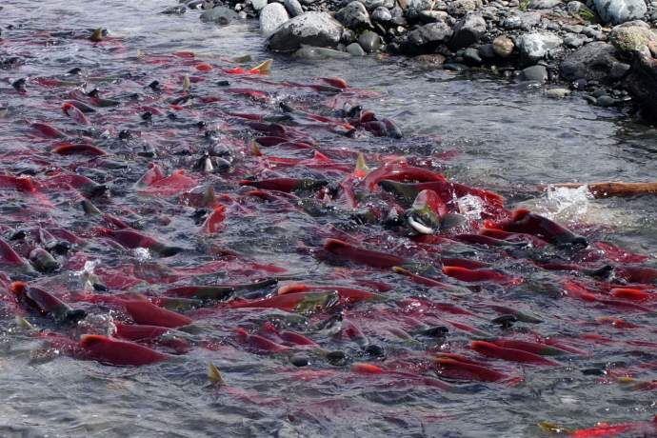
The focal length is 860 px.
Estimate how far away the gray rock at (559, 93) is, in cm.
1338.3
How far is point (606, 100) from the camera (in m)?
12.938
